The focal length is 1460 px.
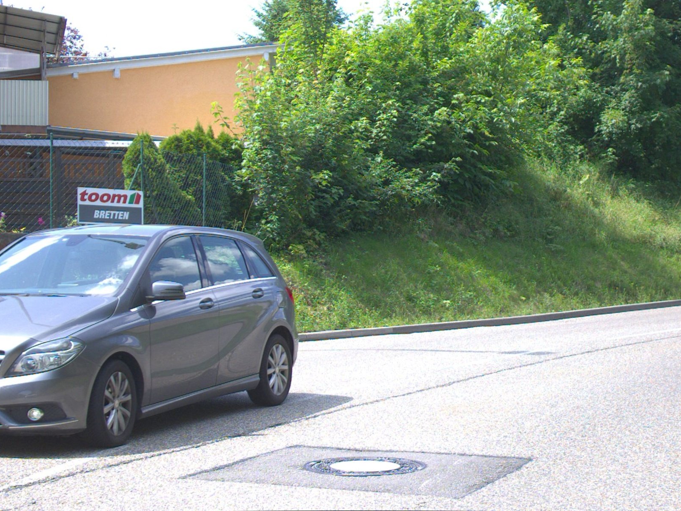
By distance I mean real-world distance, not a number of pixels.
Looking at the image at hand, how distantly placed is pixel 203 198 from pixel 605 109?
16.4 m

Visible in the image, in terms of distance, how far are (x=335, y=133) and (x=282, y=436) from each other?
1480cm

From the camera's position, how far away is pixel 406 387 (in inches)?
552

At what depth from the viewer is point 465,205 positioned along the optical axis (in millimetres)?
28392

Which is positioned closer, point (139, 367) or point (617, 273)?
point (139, 367)

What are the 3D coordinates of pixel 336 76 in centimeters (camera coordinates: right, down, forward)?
(-8, -305, 2504)

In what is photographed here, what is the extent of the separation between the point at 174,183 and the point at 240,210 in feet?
5.19

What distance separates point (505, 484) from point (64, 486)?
259cm

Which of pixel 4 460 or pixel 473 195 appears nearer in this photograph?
pixel 4 460

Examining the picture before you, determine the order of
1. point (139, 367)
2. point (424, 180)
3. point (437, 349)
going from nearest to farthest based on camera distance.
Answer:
1. point (139, 367)
2. point (437, 349)
3. point (424, 180)

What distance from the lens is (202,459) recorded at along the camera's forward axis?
964cm

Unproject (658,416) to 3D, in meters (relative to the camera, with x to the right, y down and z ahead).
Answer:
(2.52, 1.27, 11.56)

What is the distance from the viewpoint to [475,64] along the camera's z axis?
98.5 feet

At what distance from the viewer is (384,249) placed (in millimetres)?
25233

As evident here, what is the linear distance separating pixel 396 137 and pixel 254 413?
50.9 ft

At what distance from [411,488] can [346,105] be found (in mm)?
16895

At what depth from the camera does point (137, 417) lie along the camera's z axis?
1023 cm

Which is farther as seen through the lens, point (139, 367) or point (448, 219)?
point (448, 219)

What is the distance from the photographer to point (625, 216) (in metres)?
33.1

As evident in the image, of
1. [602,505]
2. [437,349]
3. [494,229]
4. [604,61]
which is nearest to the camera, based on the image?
[602,505]

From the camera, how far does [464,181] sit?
28265 mm

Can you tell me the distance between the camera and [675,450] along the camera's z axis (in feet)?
32.3

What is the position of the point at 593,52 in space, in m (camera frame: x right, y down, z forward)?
(6.49, -5.16, 37.33)
